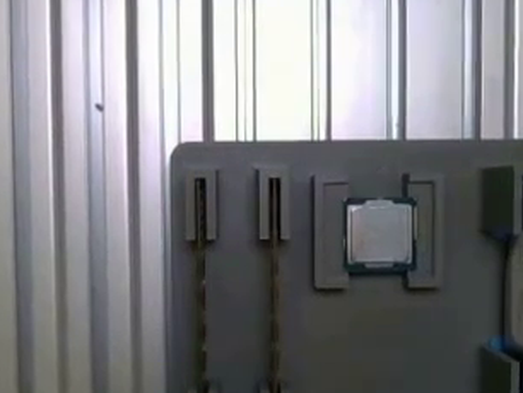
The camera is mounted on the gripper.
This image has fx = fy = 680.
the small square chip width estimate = 3.5 cm
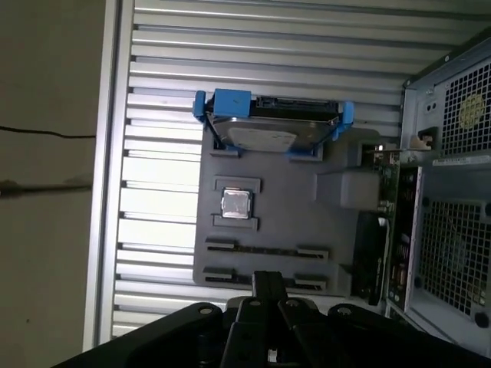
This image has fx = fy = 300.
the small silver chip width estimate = 3.5 cm
